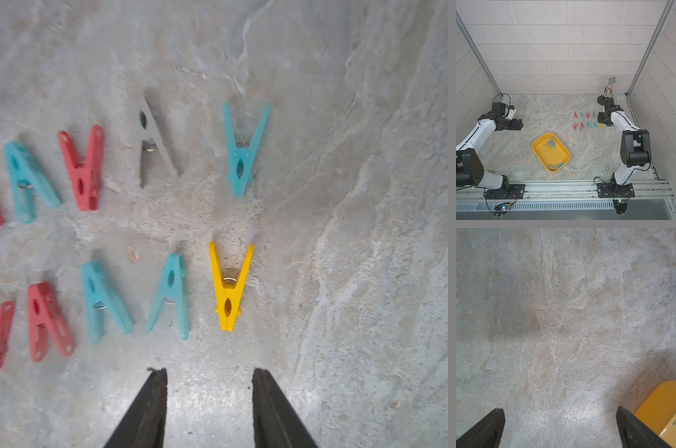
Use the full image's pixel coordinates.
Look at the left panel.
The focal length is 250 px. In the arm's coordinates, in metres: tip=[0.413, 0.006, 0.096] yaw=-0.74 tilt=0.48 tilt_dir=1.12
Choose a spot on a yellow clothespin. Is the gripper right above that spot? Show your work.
Yellow clothespin: pixel (228, 287)
Spot straight below the gripper: (226, 318)
Gap right in the image ≈ 0.002 m
Gap up in the image ≈ 0.019 m
Image right, in the arm's axes = (cos(yaw), sin(yaw)) = (cos(-0.74), sin(-0.74)) = (0.738, -0.674)
Image up, in the arm's axes = (-sin(yaw), cos(yaw)) = (0.674, 0.738)
Move = gap right × image right + gap up × image up = 0.002 × (0.738, -0.674) + 0.019 × (0.674, 0.738) = (0.014, 0.013) m
Target = tip + move = (0.413, 0.006) + (0.014, 0.013) = (0.427, 0.019) m
Length of the move = √(0.014² + 0.013²) = 0.019 m
Lined up (within 0.02 m)? 0.019 < 0.02, so yes
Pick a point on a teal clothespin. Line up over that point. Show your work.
Teal clothespin: pixel (243, 150)
Spot straight below the gripper: (226, 318)
Gap right in the image ≈ 0.010 m
Gap up in the image ≈ 0.100 m
Image right, in the arm's axes = (cos(yaw), sin(yaw)) = (cos(-0.74), sin(-0.74)) = (0.738, -0.674)
Image up, in the arm's axes = (-sin(yaw), cos(yaw)) = (0.674, 0.738)
Move = gap right × image right + gap up × image up = 0.010 × (0.738, -0.674) + 0.100 × (0.674, 0.738) = (0.075, 0.067) m
Target = tip + move = (0.413, 0.006) + (0.075, 0.067) = (0.488, 0.073) m
Length of the move = √(0.075² + 0.067²) = 0.101 m
Lined up before moving (within 0.02 m)? 0.101 ≥ 0.02, so no
